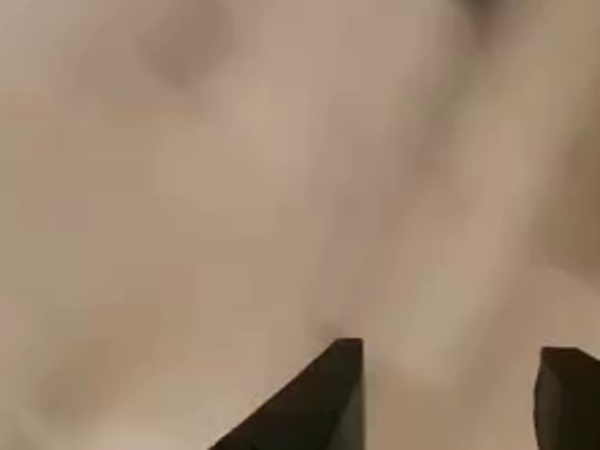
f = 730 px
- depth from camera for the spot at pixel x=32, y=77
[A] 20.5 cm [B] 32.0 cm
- A
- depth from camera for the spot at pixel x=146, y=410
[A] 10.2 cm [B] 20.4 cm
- B
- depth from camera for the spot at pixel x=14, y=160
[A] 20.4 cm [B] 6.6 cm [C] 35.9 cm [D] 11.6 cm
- A
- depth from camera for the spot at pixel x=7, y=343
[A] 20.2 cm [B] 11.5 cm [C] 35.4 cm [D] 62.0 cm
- A
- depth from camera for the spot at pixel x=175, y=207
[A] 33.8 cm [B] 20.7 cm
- B
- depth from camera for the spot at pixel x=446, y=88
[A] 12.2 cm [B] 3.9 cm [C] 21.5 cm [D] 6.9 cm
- C
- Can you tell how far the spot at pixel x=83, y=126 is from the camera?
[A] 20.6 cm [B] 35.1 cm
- A
